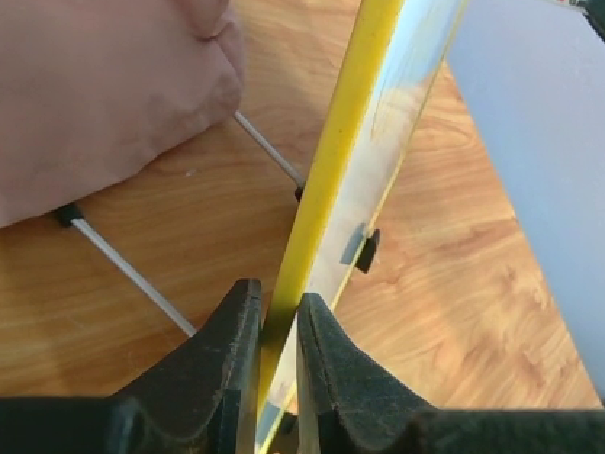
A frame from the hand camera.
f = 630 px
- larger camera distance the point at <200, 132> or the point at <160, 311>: The point at <200, 132>.
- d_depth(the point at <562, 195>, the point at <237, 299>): 26.0 in.
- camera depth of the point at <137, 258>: 11.9 in.
